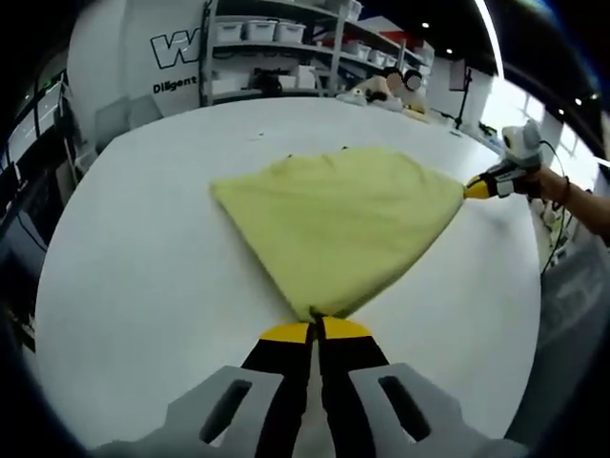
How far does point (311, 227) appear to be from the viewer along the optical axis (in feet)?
0.566

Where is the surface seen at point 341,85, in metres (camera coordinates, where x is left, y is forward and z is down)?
(-0.489, 2.493, -2.180)

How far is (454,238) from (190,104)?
103.07 inches

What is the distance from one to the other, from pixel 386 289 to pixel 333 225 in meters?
0.071

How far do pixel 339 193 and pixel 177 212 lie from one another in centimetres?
18.4

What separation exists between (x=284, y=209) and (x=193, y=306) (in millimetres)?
117

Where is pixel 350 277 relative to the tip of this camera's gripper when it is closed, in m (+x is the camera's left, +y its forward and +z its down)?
(-0.032, 0.018, -0.015)

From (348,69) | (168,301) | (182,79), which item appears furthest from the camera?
(348,69)

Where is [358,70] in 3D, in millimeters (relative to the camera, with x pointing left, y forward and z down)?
(-860, 2654, -2766)

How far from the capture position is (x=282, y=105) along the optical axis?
685 millimetres

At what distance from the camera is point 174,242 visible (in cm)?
16.2

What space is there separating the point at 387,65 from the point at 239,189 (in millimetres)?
3561

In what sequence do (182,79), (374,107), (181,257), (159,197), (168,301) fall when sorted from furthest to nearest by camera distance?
(182,79) > (374,107) > (159,197) > (181,257) > (168,301)

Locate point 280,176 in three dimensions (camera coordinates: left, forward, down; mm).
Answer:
(36, 242, -64)

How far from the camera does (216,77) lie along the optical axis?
1.466 meters

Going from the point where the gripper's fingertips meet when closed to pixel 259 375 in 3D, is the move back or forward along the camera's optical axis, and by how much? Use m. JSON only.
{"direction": "back", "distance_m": 0.068}

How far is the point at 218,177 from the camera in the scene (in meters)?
0.248

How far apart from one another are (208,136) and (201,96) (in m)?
2.191

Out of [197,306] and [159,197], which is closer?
[197,306]

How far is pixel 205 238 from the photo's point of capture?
0.171 metres

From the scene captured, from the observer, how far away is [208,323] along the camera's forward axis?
0.116m

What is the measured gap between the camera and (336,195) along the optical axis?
215 mm

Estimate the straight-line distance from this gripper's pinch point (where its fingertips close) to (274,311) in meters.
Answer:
0.023

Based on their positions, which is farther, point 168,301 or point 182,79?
point 182,79

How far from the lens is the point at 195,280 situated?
139 millimetres

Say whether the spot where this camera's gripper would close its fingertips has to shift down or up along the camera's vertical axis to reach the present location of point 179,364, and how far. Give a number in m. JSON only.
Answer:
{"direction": "down", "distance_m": 0.039}

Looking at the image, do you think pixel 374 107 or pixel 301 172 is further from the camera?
pixel 374 107
